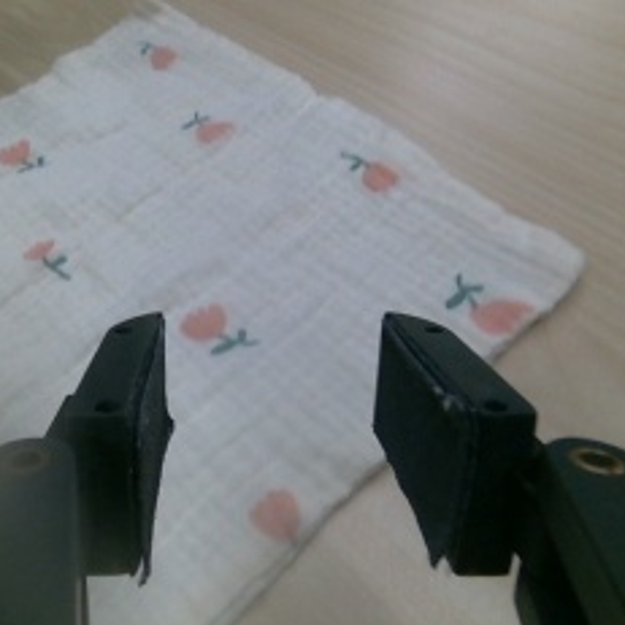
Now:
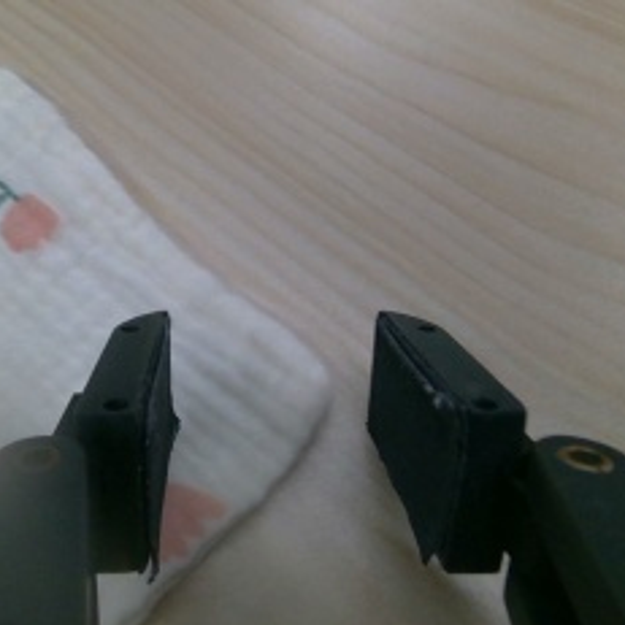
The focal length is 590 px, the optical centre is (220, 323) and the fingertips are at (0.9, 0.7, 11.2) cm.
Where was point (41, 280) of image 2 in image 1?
[392, 206]
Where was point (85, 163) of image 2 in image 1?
[409, 147]
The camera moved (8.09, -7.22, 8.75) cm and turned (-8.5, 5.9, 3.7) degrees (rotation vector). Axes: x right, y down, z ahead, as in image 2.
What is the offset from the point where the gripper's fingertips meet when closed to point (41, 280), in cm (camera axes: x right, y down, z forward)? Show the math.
Same point in image 1: (392, 206)
Lens distortion: small
With the camera's turn undone = (392, 206) rotated by (8.5, -5.9, -3.7) degrees = (323, 106)
Disparity in x = 323 - 41 = 282 px
Pixels from centre = 323 - 220 = 103 px
Depth = (focal length · move right - pixels from centre · move ahead) / disparity = (590 · 8.09 - 103 · 8.75) / 282 = (4773.1 - 901.25) / 282 = 3871.85 / 282 = 13.7 cm
Right of the camera = (x - centre x) · depth / focal length = (41 - 220) · 13.7 / 590 = -4.2 cm
Down from the camera = (y - centre y) · depth / focal length = (280 - 323) · 13.7 / 590 = -1.0 cm
From the fingertips = (right, down, depth) - fingertips = (-4.2, -1.0, 13.7) - (0.9, 0.7, 11.2) = (-5.1, -1.7, 2.5) cm
If I closed now, would that point be between the fingertips? no
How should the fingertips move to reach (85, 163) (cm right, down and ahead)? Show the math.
Same point in image 1: (409, 147)
Lens distortion: small
With the camera's turn undone = (409, 147) rotated by (8.5, -5.9, -3.7) degrees = (338, 42)
Disparity in x = 338 - 85 = 253 px
Pixels from centre = 338 - 220 = 118 px
Depth = (focal length · move right - pixels from centre · move ahead) / disparity = (590 · 8.09 - 118 · 8.75) / 253 = (4773.1 - 1032.5) / 253 = 3740.6 / 253 = 14.8 cm
Right of the camera = (x - centre x) · depth / focal length = (85 - 220) · 14.8 / 590 = -3.4 cm
Down from the camera = (y - centre y) · depth / focal length = (163 - 323) · 14.8 / 590 = -4.0 cm
From the fingertips = (right, down, depth) - fingertips = (-3.4, -4.0, 14.8) - (0.9, 0.7, 11.2) = (-4.3, -4.7, 3.6) cm
If I closed now, would that point be between the fingertips? no
